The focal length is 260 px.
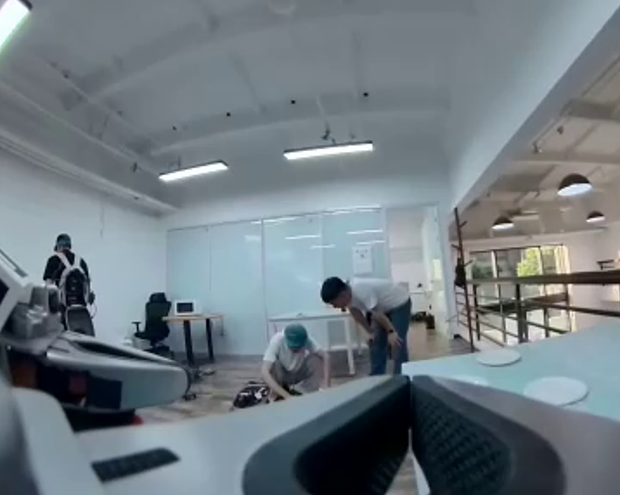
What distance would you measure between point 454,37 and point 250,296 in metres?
4.726

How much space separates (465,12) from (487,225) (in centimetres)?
409.9

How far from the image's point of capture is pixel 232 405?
2.198 m

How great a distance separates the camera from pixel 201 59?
2890 millimetres

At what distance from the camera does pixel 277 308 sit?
446.7 centimetres

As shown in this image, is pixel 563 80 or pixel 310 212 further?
pixel 310 212

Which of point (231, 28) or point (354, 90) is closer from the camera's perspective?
point (231, 28)

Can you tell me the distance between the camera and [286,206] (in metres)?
4.672

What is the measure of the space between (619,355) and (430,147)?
171.47 inches

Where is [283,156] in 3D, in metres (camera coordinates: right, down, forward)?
(-0.534, -1.617, 4.803)

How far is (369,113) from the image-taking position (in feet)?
11.140

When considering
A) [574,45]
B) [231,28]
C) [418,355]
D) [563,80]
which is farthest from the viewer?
[418,355]

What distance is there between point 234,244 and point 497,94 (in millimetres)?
4513

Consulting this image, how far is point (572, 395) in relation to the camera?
12.77 inches

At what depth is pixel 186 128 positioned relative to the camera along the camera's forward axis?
14.084ft

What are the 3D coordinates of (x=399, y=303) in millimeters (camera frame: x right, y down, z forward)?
(744, 496, 2153)

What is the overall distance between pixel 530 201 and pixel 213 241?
6.490 metres

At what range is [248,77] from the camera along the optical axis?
3.175 m

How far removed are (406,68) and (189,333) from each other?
4911mm

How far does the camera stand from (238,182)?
5.056 m

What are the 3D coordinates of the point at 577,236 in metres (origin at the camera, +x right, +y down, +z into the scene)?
(5.604, -0.247, 3.675)

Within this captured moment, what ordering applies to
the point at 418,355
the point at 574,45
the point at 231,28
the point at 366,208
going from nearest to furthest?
the point at 574,45
the point at 231,28
the point at 418,355
the point at 366,208

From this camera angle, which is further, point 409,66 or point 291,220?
point 291,220
